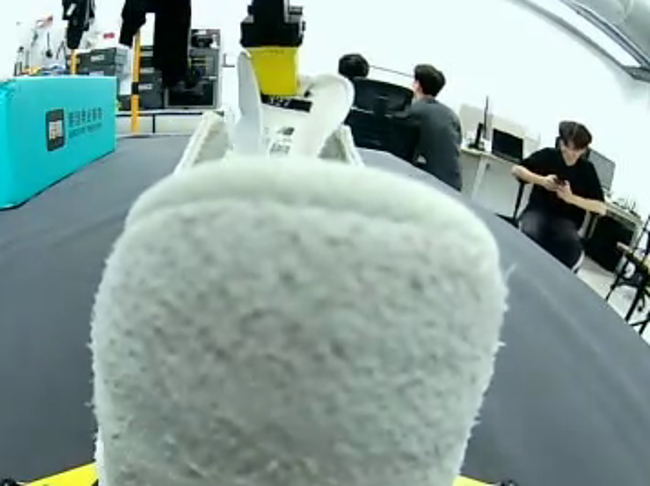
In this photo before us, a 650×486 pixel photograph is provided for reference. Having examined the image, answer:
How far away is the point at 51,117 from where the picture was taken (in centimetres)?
40.2

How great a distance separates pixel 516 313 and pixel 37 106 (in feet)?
1.828

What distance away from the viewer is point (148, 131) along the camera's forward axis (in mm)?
2935

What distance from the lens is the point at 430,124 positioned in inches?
85.25

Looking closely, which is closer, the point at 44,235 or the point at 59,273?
the point at 59,273

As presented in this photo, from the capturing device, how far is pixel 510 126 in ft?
10.917

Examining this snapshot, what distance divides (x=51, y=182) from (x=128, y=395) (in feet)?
1.709

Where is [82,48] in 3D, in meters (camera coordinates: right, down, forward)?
(-1.724, -1.627, 2.269)

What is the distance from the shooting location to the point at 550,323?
0.282 metres

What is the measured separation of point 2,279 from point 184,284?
26.4cm

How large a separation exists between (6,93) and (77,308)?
11.87 inches

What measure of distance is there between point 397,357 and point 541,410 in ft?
0.628

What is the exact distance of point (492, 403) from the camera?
0.585 ft

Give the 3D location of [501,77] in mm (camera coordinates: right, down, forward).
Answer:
(1750, -1674, 3240)

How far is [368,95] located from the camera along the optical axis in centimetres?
168.0

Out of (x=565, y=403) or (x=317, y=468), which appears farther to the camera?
(x=565, y=403)

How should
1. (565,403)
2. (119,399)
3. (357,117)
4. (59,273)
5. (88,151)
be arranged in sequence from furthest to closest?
1. (357,117)
2. (88,151)
3. (59,273)
4. (565,403)
5. (119,399)

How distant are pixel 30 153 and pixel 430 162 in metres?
2.157

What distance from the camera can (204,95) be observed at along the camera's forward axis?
2531 mm

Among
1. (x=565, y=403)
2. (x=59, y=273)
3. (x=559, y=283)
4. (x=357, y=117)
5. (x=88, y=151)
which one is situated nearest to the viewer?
(x=565, y=403)

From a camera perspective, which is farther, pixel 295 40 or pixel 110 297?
pixel 295 40

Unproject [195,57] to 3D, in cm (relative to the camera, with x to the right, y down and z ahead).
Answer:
(-83.3, -135.7, 239.7)

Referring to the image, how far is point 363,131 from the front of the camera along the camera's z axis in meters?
1.763
